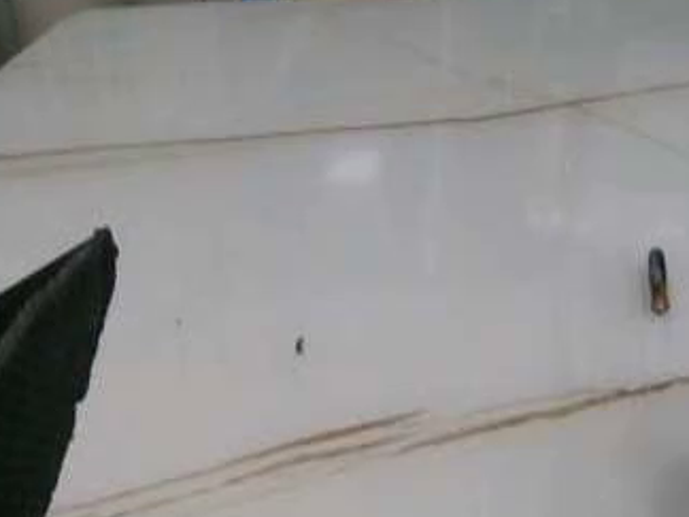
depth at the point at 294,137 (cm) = 59.5
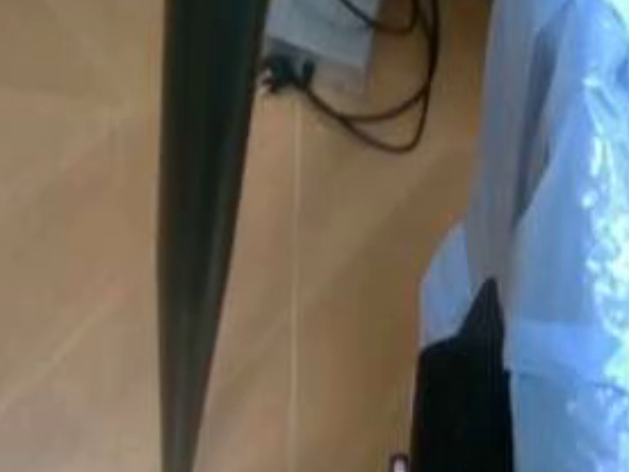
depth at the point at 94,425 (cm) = 80.8
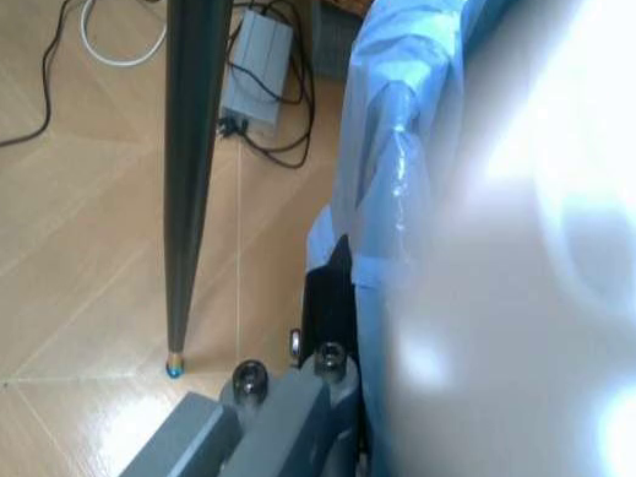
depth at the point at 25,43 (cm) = 90.6
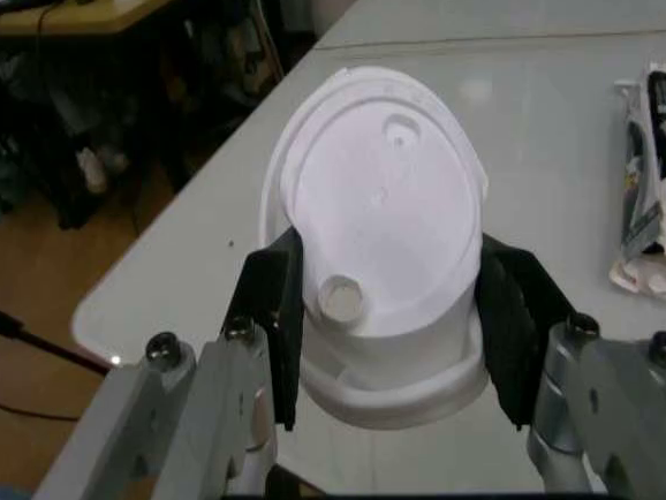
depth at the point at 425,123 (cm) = 13.8
